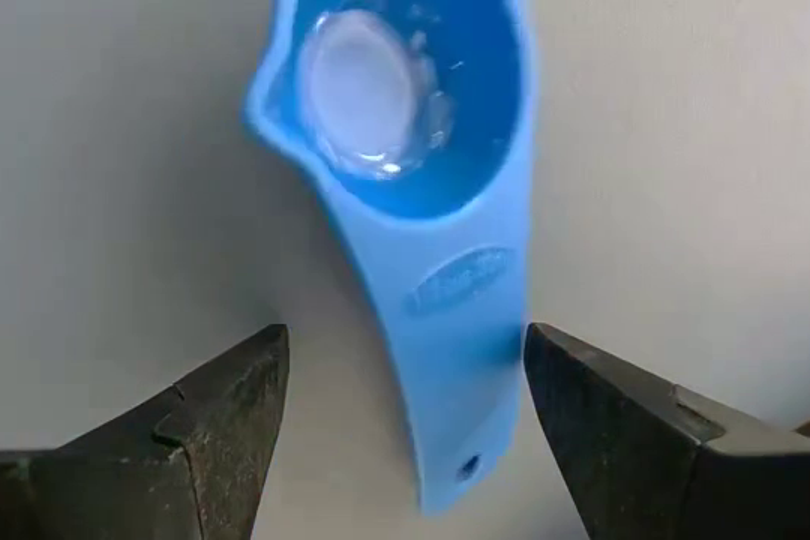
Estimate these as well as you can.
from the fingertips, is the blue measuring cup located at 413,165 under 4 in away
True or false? true
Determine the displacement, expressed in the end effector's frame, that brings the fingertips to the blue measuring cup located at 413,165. 0.1 in to the left; 1.6 in up; 0.4 in forward
